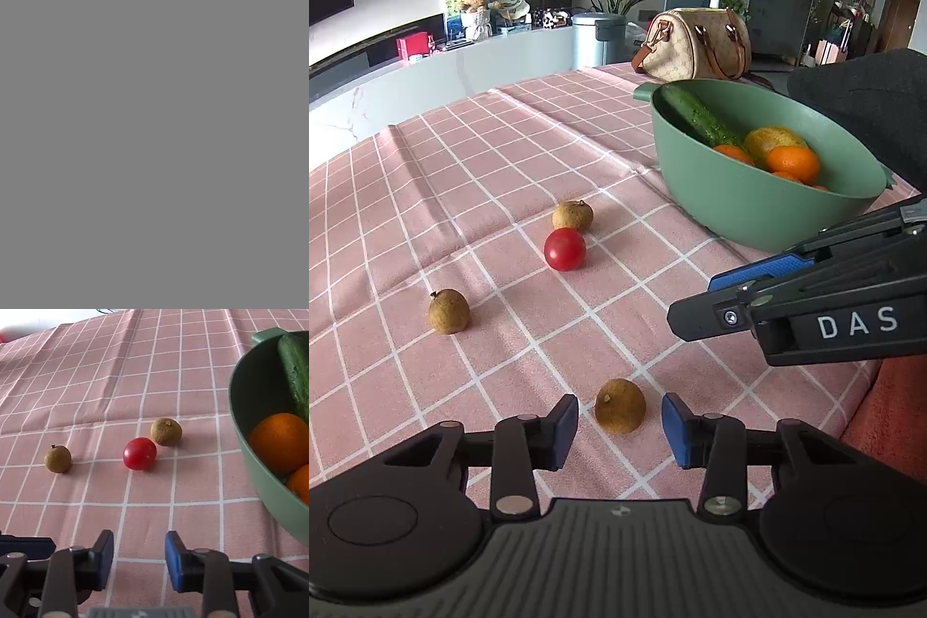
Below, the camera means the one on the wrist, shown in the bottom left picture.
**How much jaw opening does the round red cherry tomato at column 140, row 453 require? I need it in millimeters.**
28

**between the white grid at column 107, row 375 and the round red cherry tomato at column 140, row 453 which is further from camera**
white grid

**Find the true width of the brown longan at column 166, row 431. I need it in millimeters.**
27

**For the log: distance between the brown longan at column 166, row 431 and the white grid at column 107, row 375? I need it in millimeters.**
159

